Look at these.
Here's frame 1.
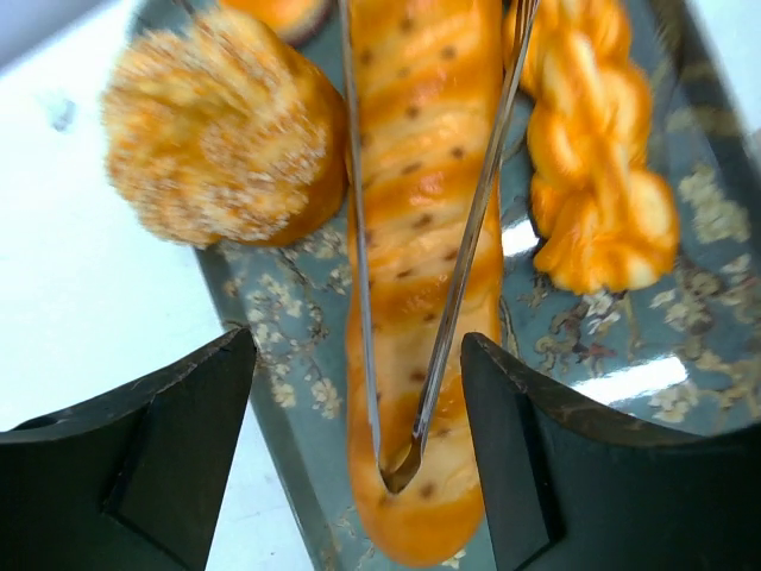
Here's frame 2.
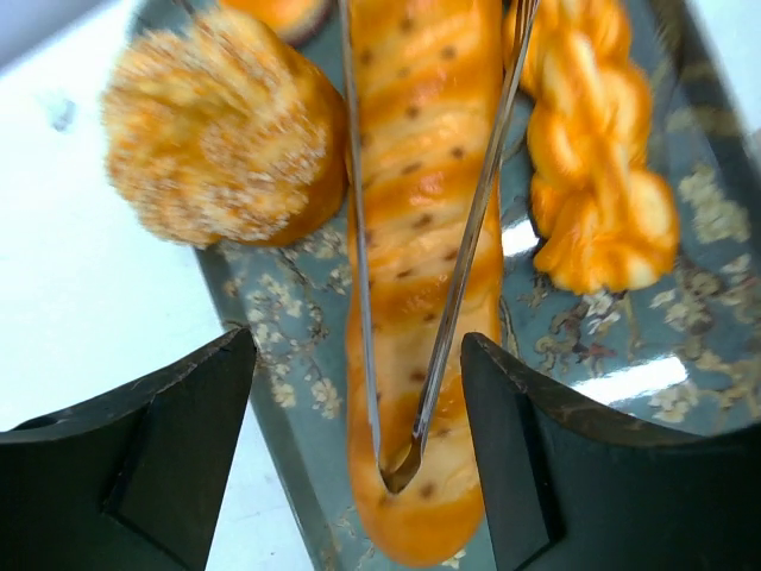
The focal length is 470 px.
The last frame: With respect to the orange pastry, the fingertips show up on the right side of the frame.
